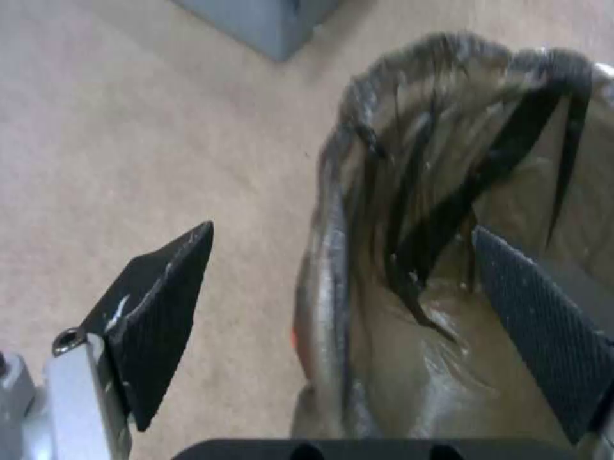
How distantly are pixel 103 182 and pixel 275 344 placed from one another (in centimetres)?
29.4

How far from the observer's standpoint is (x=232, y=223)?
417 mm

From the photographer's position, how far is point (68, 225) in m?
0.398

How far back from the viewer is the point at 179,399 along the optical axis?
0.326 m

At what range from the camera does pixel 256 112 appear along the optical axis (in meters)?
0.509

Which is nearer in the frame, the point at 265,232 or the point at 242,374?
the point at 242,374

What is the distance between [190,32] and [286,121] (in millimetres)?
245

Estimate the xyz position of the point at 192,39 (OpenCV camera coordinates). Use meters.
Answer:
(-0.208, -0.268, 0.571)

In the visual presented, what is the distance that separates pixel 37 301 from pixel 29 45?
0.386 m

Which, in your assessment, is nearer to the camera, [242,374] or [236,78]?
[242,374]

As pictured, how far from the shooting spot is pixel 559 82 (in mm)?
188

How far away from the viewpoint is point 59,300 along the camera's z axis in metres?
0.358

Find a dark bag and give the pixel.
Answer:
(396, 211)

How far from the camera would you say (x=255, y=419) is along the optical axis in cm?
32.2

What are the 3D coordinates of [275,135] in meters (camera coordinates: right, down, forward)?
(-0.048, -0.117, 0.492)

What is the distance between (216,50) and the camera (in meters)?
0.565

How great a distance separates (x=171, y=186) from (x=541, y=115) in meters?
0.410
